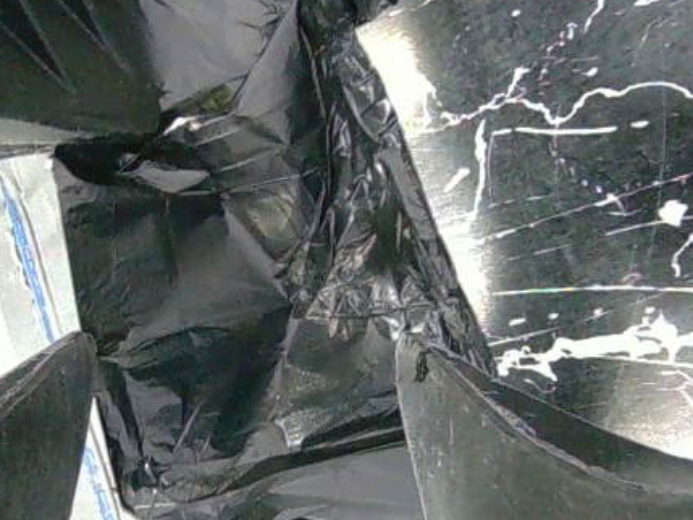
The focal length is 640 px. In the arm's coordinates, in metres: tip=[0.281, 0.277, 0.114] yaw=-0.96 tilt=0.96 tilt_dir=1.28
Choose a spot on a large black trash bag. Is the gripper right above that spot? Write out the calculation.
Large black trash bag: pixel (257, 252)
Spot straight below the gripper: (445, 281)
Gap right in the picture: about -0.020 m
Gap up in the picture: about 0.017 m
Picture right, in the arm's axes = (cos(yaw), sin(yaw)) = (cos(-0.96), sin(-0.96)) = (0.574, -0.819)
Picture up, in the arm's axes = (-sin(yaw), cos(yaw)) = (0.819, 0.574)
Move = gap right * picture right + gap up * picture up = -0.020 * (0.574, -0.819) + 0.017 * (0.819, 0.574) = (0.002, 0.026) m
Target = tip + move = (0.281, 0.277) + (0.002, 0.026) = (0.283, 0.303) m
Length of the move = sqrt(0.002^2 + 0.026^2) = 0.026 m
Lined up (within 0.02 m)? 0.026 >= 0.02, so no
